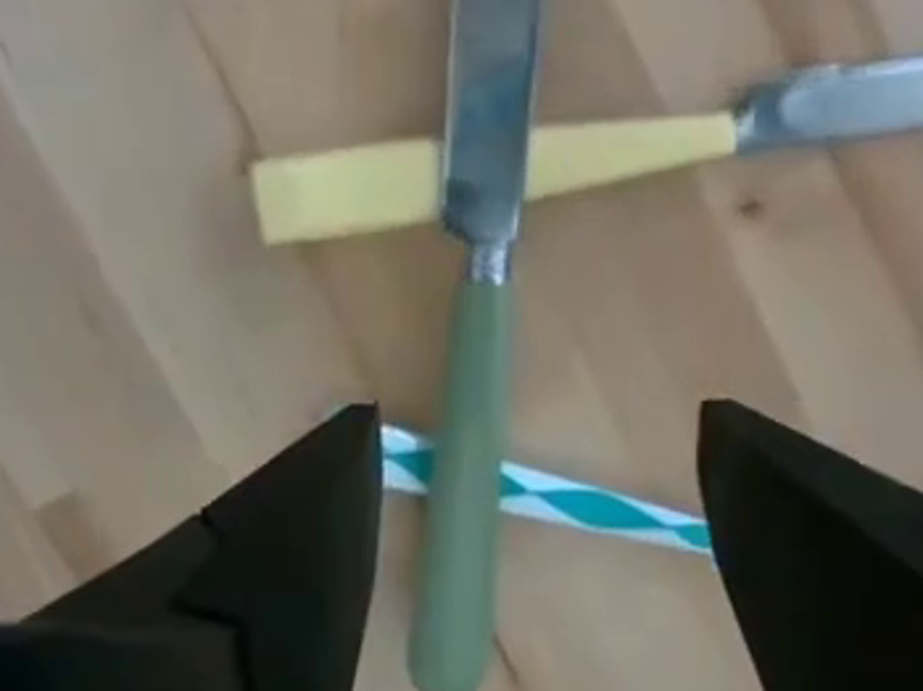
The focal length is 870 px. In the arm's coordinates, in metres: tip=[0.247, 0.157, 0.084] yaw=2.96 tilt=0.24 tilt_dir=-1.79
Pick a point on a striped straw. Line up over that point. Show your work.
Striped straw: at (544, 499)
Spot straight below the gripper: (518, 329)
Gap right in the image: about 0.008 m
Gap up in the image: about -0.041 m
Image right, in the arm's axes = (cos(yaw), sin(yaw)) = (cos(2.96), sin(2.96)) = (-0.984, 0.181)
Image up, in the arm's axes = (-sin(yaw), cos(yaw)) = (-0.181, -0.984)
Move = gap right * image right + gap up * image up = 0.008 * (-0.984, 0.181) + (-0.041) * (-0.181, -0.984) = (0.000, 0.042) m
Goal = tip + move = (0.247, 0.157) + (0.000, 0.042) = (0.247, 0.199) m
Distance to move = sqrt(0.000^2 + 0.042^2) = 0.042 m
Already lined up (within 0.02 m)? 0.042 >= 0.02, so no
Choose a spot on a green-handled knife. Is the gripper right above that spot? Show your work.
Green-handled knife: at (473, 402)
Spot straight below the gripper: (518, 329)
Gap right in the image: about -0.010 m
Gap up in the image: about -0.016 m
Image right, in the arm's axes = (cos(yaw), sin(yaw)) = (cos(2.96), sin(2.96)) = (-0.984, 0.181)
Image up, in the arm's axes = (-sin(yaw), cos(yaw)) = (-0.181, -0.984)
Move = gap right * image right + gap up * image up = -0.010 * (-0.984, 0.181) + (-0.016) * (-0.181, -0.984) = (0.013, 0.014) m
Goal = tip + move = (0.247, 0.157) + (0.013, 0.014) = (0.260, 0.171) m
Distance to move = sqrt(0.013^2 + 0.014^2) = 0.019 m
Lined up (within 0.02 m)? 0.019 < 0.02, so yes
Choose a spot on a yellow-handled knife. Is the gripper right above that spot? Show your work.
Yellow-handled knife: at (599, 154)
Spot straight below the gripper: (518, 329)
Gap right in the image: about 0.019 m
Gap up in the image: about 0.041 m
Image right, in the arm's axes = (cos(yaw), sin(yaw)) = (cos(2.96), sin(2.96)) = (-0.984, 0.181)
Image up, in the arm's axes = (-sin(yaw), cos(yaw)) = (-0.181, -0.984)
Move = gap right * image right + gap up * image up = 0.019 * (-0.984, 0.181) + 0.041 * (-0.181, -0.984) = (-0.026, -0.037) m
Goal = tip + move = (0.247, 0.157) + (-0.026, -0.037) = (0.221, 0.120) m
Distance to move = sqrt((-0.026)^2 + (-0.037)^2) = 0.045 m
Lined up (within 0.02 m)? 0.045 >= 0.02, so no
